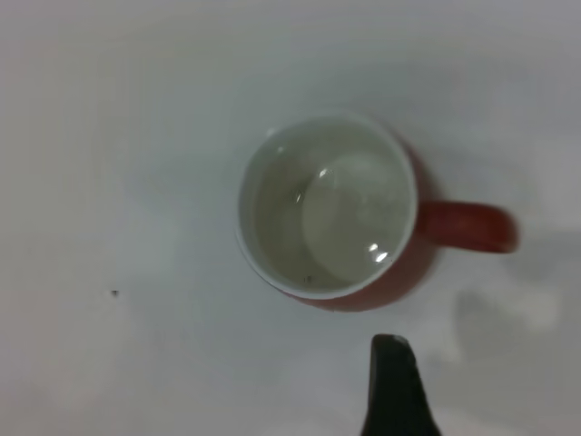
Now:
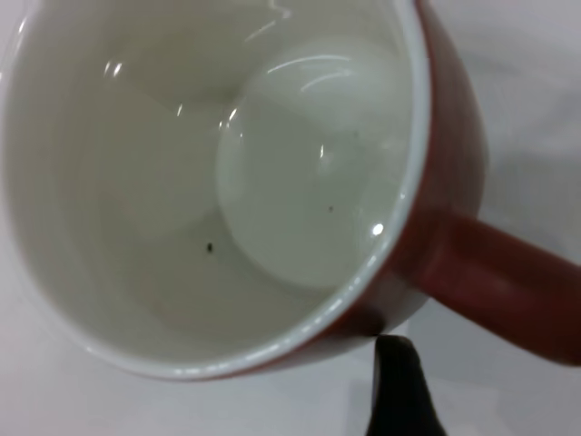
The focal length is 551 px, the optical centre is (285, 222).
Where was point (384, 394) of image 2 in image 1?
on the gripper
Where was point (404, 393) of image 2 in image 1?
on the gripper
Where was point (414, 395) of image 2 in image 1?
on the gripper
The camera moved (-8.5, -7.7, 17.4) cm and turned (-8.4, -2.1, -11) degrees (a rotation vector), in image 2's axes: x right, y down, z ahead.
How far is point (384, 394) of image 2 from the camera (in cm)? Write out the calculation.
In image 1: it moves with the camera, so can't triangulate
Estimated depth ≈ 9.6 cm
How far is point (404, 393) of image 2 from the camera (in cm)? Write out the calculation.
In image 1: it moves with the camera, so can't triangulate
Estimated depth ≈ 9.6 cm
